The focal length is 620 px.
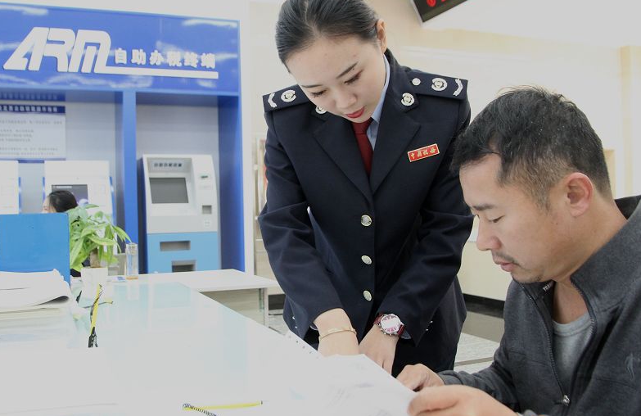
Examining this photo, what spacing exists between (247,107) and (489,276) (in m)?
3.09

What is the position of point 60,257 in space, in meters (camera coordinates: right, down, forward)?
(-1.01, 0.19, 2.44)

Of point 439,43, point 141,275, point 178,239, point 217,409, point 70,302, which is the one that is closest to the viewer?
point 217,409

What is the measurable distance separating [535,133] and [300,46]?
0.51m

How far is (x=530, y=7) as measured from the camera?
6669 mm

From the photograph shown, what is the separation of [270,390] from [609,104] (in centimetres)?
869

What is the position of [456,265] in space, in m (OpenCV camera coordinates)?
(0.29, 0.12, 1.34)

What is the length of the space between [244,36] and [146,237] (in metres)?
1.73

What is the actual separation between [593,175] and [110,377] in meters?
0.82

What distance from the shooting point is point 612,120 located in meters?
8.63

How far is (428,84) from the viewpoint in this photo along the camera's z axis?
1.47 meters

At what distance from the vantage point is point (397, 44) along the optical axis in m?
7.05

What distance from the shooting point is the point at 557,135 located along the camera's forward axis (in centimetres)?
90

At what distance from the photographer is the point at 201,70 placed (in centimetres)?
467

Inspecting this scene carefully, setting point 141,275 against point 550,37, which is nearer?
point 141,275

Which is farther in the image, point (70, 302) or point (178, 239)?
point (178, 239)

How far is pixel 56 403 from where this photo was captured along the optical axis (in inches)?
35.0

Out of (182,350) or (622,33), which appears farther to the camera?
(622,33)

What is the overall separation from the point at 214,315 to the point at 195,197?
2981 mm

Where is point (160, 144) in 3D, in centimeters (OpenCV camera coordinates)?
(-130, -51, 507)

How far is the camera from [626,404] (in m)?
0.88

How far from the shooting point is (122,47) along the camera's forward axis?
4485 mm

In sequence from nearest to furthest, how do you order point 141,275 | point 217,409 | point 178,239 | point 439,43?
1. point 217,409
2. point 141,275
3. point 178,239
4. point 439,43
